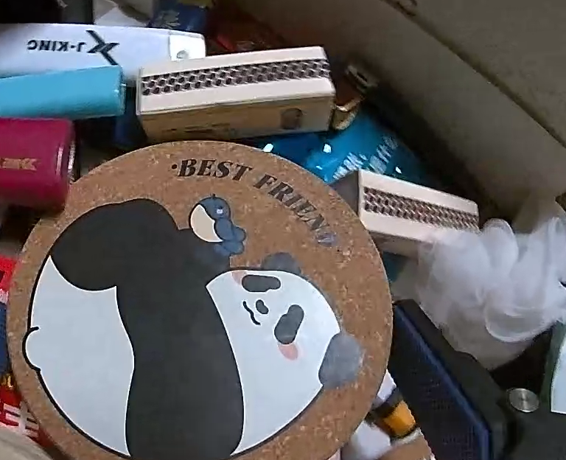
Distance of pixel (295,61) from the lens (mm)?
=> Pixel (295,61) has a depth from the camera of 125 mm.
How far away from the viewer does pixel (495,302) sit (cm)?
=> Pixel (495,302) is at a depth of 11.7 cm.
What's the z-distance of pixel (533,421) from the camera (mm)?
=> The range from the camera to pixel (533,421) is 69 mm.
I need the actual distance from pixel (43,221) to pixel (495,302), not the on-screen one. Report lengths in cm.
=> As the crow flies, pixel (43,221) to pixel (495,302) is 12.2 cm.
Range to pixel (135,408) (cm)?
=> Pixel (135,408) appears at a camera distance of 8.6 cm.
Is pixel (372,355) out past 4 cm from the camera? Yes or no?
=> yes
